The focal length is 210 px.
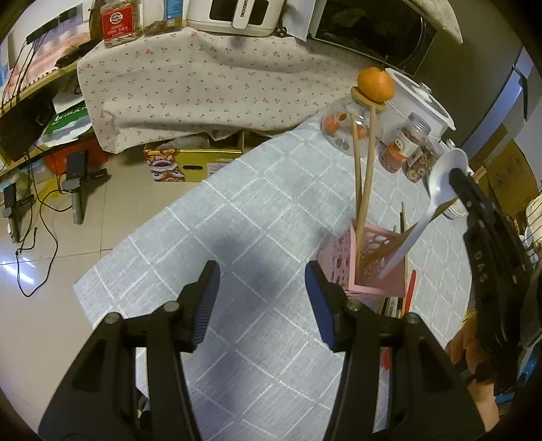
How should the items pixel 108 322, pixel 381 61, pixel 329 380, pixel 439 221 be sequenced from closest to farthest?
pixel 108 322, pixel 329 380, pixel 439 221, pixel 381 61

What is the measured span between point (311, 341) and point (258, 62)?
0.58 metres

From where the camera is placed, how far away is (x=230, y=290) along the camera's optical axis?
24.0 centimetres

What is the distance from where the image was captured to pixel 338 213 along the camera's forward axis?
32.5 cm

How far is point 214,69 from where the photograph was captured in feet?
1.35

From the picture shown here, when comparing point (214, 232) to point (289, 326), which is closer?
point (289, 326)

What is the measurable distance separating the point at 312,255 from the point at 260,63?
1.527 feet

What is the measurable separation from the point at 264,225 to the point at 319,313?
0.677 feet

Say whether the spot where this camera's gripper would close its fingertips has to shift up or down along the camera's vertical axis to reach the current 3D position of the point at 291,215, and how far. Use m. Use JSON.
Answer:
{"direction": "up", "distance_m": 0.033}

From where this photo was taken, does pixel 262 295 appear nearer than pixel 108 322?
No

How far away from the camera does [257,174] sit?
33.3cm

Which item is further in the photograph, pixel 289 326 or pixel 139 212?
pixel 139 212

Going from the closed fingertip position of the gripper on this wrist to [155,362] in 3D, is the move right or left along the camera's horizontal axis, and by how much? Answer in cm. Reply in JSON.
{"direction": "left", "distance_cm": 3.3}

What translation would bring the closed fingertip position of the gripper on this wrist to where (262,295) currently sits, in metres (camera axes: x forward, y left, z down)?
(0.113, -0.001, 0.066)

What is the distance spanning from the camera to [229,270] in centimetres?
25.1

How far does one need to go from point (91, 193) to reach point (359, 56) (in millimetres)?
954

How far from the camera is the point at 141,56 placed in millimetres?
310

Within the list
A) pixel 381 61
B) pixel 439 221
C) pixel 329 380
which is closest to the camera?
pixel 329 380

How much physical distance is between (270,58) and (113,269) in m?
0.55

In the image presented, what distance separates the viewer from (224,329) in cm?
21.4

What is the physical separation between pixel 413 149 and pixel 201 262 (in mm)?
456

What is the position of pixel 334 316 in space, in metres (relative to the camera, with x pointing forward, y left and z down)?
(0.073, -0.029, 0.041)

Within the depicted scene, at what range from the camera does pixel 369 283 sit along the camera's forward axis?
22.8 centimetres

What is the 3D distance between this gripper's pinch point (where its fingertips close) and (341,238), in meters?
0.13

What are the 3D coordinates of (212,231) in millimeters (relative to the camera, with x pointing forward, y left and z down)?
(273, 66, 23)

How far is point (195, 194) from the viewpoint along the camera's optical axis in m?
0.29

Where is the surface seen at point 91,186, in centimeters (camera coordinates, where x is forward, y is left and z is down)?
(53.4, 58.2, -9.4)
